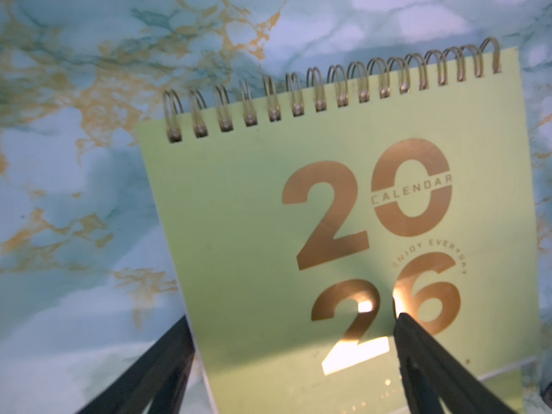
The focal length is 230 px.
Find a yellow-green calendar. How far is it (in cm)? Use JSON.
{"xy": [344, 194], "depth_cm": 9.5}
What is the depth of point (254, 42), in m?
0.090
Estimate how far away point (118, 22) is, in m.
0.082
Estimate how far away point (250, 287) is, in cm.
9.5
